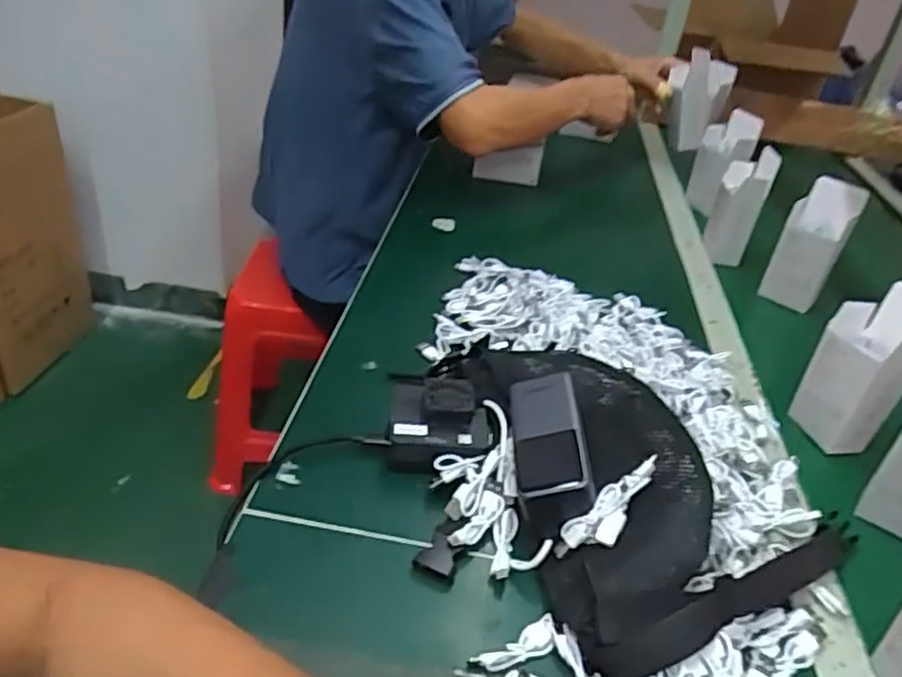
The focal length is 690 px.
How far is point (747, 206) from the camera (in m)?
0.931
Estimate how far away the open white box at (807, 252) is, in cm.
86.8
